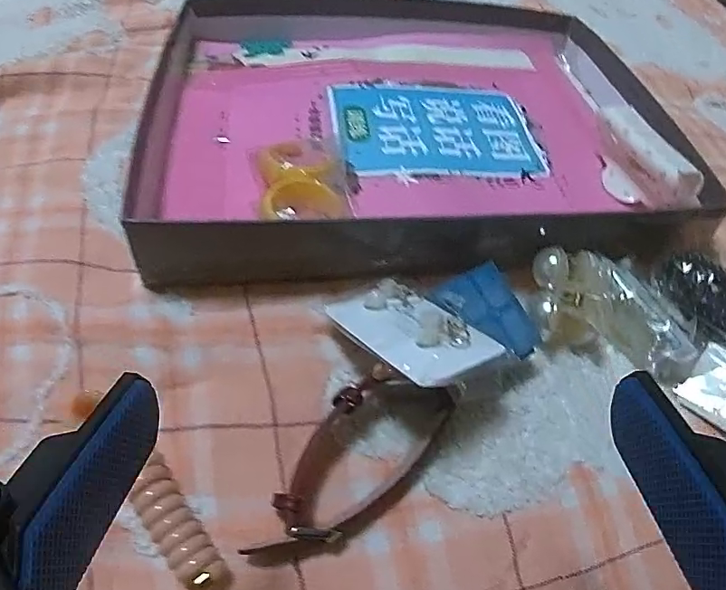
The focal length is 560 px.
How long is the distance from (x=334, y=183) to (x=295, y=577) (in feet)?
0.586

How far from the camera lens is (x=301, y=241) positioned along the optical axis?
0.726ft

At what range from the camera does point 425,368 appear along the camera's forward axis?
186 mm

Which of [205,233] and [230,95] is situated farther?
[230,95]

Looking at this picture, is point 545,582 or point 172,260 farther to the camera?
point 172,260

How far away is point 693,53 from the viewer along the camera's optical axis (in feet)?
1.497

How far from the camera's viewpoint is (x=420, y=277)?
0.826 feet

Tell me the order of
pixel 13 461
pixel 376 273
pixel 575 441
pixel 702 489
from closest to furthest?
pixel 702 489 → pixel 13 461 → pixel 575 441 → pixel 376 273

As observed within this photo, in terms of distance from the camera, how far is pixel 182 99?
31.3cm

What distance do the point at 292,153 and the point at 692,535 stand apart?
0.253 metres

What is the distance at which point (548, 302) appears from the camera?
0.233 meters

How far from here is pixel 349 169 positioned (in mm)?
286

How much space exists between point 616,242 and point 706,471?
199 mm

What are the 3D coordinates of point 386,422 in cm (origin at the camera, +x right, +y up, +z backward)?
(0.9, -4.9, -21.3)

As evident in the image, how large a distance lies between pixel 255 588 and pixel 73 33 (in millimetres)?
397

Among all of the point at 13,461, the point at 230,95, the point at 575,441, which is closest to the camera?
the point at 13,461

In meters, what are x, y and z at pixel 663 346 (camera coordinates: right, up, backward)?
(0.138, -0.027, -0.231)

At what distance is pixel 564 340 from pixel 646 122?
0.588 ft

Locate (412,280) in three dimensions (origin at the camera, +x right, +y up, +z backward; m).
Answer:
(0.022, 0.007, -0.250)

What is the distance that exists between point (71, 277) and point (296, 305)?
0.343 ft

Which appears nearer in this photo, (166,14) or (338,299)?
(338,299)

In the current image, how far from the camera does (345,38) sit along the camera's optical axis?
37.6 centimetres

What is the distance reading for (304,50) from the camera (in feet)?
1.201
